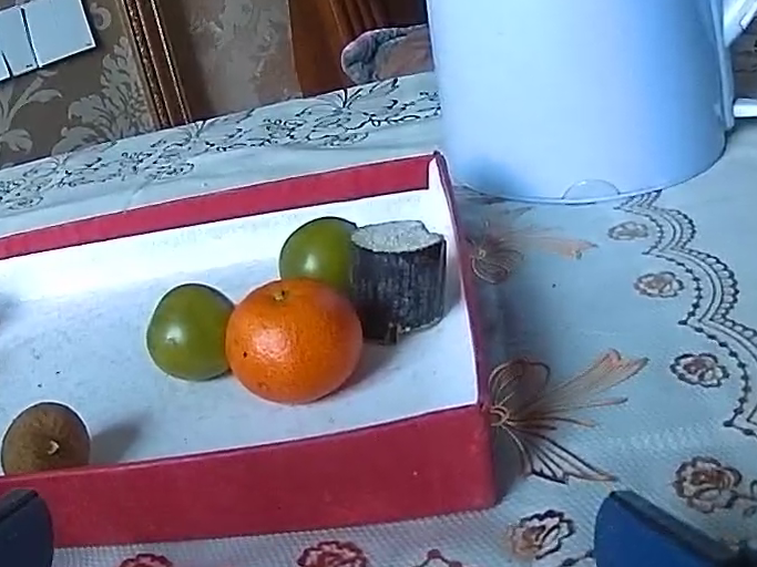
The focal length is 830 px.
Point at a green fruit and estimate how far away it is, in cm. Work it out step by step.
Location: (184, 337)
Opposite edges: (185, 378), (192, 284)
Span in pixels = sqrt((192 - 185)^2 + (378 - 284)^2) = 94 px
Physical span ≈ 3.3 cm
Distance from the camera = focal length * physical span / span in pixels = 830 * 3.3 / 94 = 29.1 cm
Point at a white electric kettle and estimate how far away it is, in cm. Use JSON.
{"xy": [584, 27], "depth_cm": 34.0}
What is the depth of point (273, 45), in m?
1.29
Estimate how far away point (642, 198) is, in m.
0.35
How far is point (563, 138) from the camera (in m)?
0.36
